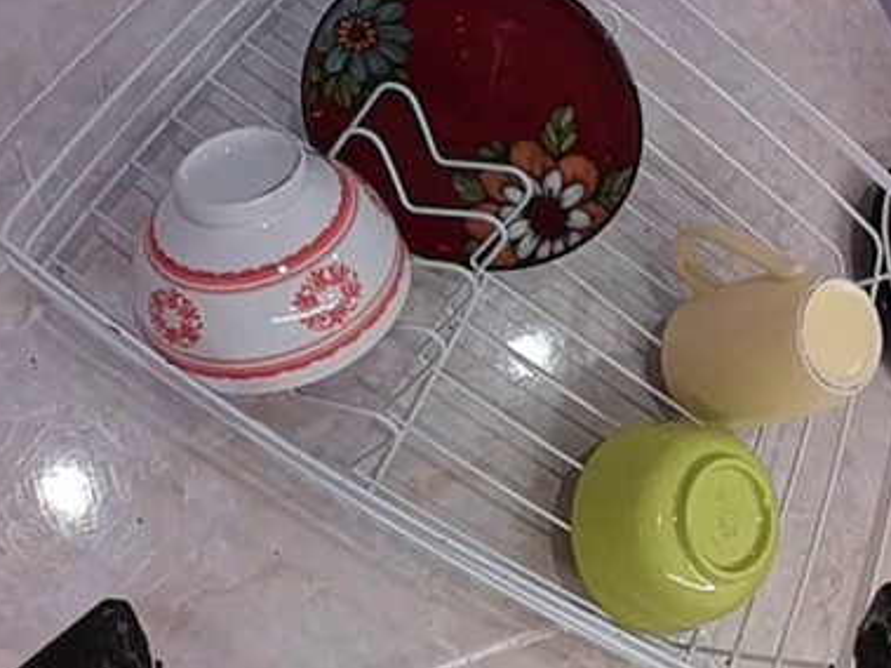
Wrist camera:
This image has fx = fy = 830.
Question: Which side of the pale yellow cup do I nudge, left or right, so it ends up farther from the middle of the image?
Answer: left

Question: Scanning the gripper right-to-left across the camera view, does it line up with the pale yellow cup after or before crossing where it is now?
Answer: before

